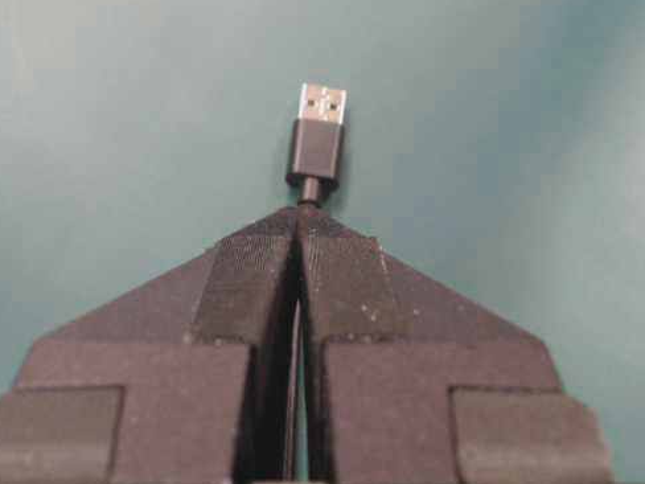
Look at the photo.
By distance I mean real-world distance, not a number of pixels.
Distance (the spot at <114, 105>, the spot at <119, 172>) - 21 millimetres.
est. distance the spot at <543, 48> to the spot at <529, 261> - 75 millimetres.
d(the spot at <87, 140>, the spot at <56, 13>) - 47 millimetres.
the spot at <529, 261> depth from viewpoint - 223 millimetres.
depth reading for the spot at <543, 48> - 260 millimetres.
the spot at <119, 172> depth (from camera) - 215 millimetres.
